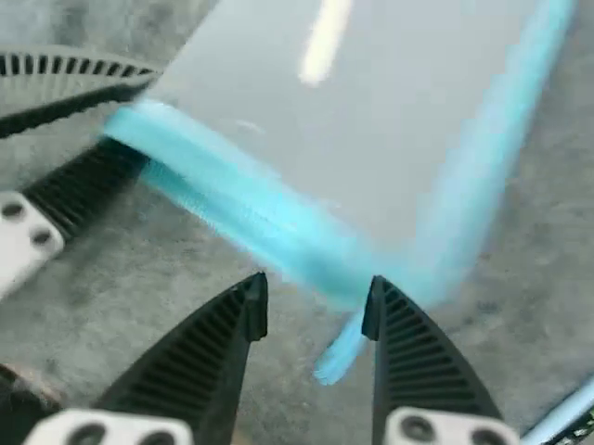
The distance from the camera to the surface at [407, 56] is 9.6 in.
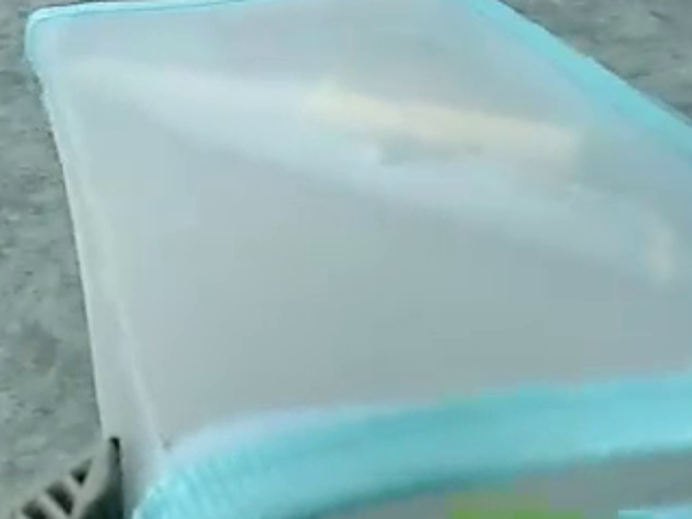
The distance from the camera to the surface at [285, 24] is 10.4 in.
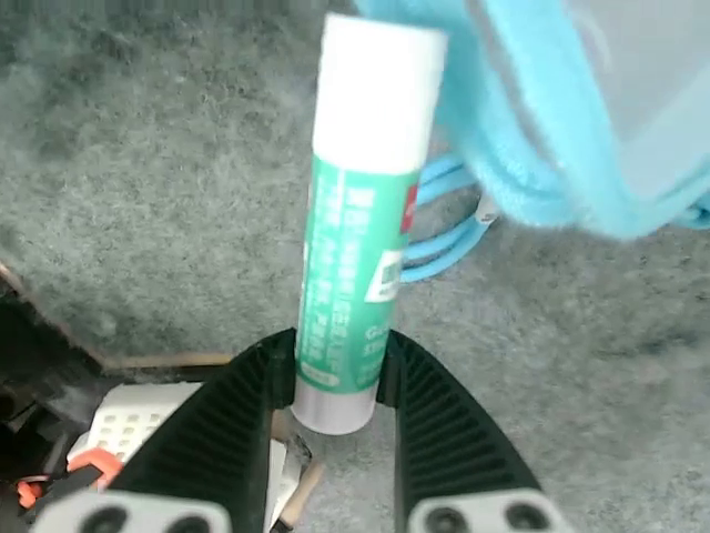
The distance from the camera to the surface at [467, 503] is 3.1 in.
